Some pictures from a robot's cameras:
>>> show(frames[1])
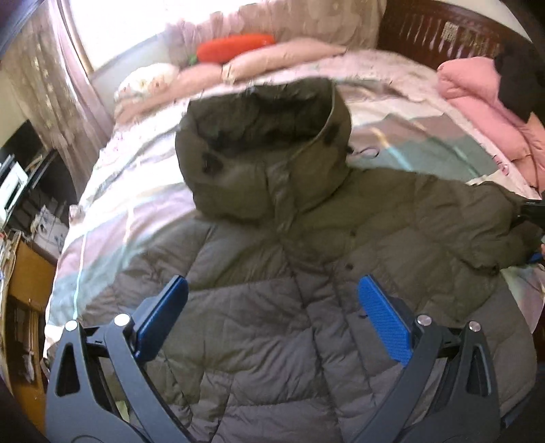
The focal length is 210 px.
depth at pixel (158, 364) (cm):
19.3
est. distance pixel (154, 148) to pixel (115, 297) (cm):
47.0
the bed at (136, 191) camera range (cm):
44.2
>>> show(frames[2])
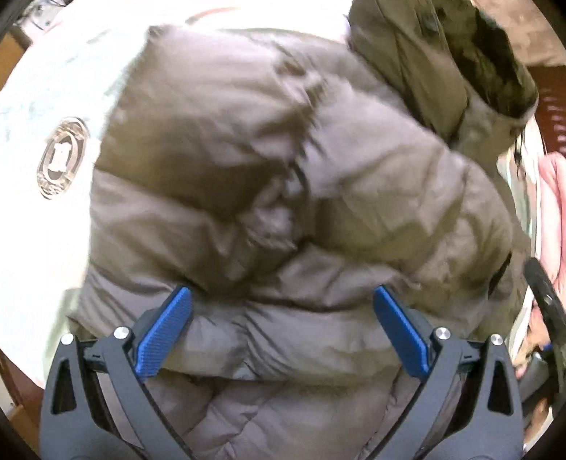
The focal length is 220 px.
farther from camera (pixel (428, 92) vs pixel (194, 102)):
pixel (428, 92)
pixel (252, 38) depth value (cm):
12.2
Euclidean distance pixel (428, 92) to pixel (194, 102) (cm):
19.6
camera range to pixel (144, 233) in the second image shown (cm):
11.1
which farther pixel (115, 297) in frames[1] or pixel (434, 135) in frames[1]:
pixel (434, 135) in frames[1]
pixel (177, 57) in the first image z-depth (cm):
87.6
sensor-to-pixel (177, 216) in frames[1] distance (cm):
35.4
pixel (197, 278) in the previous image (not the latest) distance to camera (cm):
26.4
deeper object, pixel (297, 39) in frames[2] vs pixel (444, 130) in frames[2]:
pixel (444, 130) in frames[2]
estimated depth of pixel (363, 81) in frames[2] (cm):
15.0
